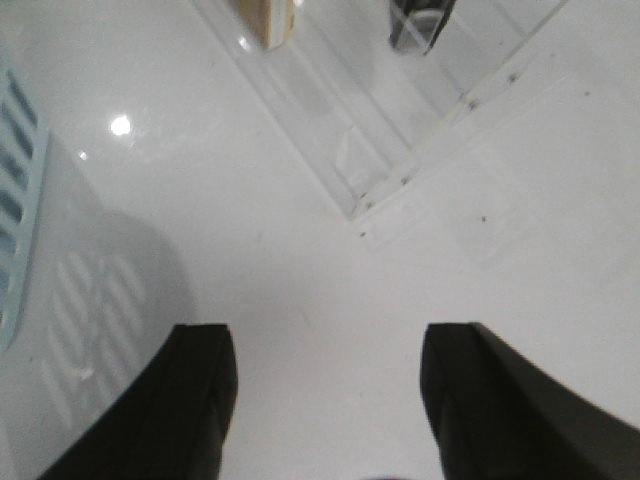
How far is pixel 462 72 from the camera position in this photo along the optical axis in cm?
39.0

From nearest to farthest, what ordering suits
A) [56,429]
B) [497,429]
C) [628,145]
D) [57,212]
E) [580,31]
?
[497,429]
[56,429]
[57,212]
[628,145]
[580,31]

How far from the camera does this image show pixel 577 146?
37.9 centimetres

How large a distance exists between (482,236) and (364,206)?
0.09 metres

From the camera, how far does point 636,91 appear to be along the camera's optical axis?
15.81 inches

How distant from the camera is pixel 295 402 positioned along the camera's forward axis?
0.30 m

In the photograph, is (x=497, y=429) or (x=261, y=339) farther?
(x=261, y=339)

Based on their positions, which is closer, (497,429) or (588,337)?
(497,429)

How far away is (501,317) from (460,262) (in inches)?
1.75

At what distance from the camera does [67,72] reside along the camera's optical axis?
0.35 meters

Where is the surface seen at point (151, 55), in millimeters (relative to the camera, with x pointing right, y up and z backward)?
(-122, 128, -367)

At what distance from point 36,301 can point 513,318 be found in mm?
304

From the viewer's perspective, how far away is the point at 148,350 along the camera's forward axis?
30.1cm

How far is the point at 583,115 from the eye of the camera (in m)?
0.39

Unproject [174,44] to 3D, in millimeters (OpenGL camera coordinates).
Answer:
(-107, 138, -372)

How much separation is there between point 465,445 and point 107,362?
264 millimetres

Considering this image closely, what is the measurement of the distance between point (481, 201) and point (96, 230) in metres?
0.26

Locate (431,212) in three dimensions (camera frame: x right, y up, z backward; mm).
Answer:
(81, 11, -349)

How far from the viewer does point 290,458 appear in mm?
290

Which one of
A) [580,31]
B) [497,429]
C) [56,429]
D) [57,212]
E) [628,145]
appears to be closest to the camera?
[497,429]

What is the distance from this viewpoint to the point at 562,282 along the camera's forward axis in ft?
1.12

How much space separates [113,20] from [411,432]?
357mm

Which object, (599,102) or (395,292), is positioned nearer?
(395,292)
